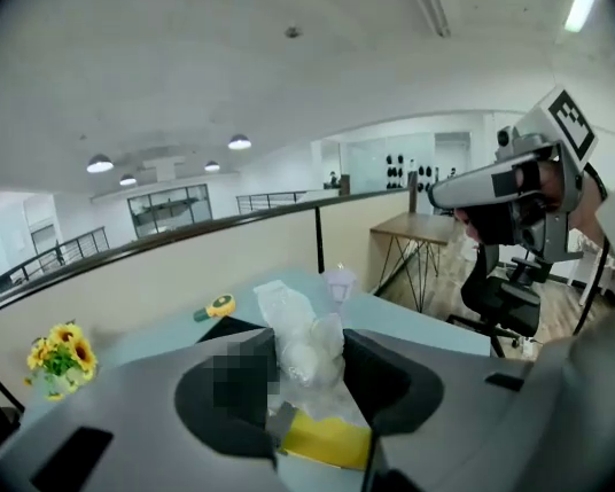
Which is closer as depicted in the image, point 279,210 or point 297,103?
point 279,210

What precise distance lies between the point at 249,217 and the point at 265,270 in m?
0.257

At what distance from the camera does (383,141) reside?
13.532 feet

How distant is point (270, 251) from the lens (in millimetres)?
797

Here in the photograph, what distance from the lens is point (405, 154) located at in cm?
389.1

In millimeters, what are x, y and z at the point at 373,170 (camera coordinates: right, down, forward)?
(1926, -2215, 4651)

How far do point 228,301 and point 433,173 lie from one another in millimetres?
5034

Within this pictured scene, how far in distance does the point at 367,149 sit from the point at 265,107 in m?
3.118

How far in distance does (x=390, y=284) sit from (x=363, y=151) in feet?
14.127

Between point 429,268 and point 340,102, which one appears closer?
point 429,268

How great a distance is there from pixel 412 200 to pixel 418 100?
1606 mm

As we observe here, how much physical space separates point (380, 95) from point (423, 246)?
2.694 metres

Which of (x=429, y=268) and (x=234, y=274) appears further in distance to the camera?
(x=429, y=268)

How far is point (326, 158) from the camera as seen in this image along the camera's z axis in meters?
4.809

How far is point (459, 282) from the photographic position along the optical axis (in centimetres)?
167.7

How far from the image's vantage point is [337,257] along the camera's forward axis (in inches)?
46.03

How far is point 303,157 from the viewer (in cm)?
438.2

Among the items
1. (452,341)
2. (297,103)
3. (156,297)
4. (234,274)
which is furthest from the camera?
(297,103)

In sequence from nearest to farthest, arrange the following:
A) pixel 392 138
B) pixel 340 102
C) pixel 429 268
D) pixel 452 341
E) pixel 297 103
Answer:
1. pixel 452 341
2. pixel 429 268
3. pixel 340 102
4. pixel 297 103
5. pixel 392 138

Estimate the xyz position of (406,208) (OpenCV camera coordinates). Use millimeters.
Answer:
(1321, -505, 2102)

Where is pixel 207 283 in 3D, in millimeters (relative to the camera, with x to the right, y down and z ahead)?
(-393, 149, 616)

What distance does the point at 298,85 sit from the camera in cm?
309.2

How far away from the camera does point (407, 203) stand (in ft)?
6.914
